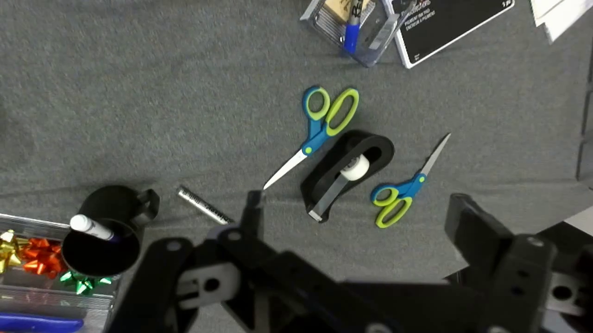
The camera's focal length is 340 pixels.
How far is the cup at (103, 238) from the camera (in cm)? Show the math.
True span ≈ 12.0 cm
Edge pixels: (88, 276), (126, 186)
Apparent span = √((126 − 88)² + (276 − 186)²) = 98 px
Depth = focal length × true span / apparent span = 340 × 12.0 / 98 = 41.6 cm
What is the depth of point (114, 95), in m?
0.428
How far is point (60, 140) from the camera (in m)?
0.430
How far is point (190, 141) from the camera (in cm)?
47.7
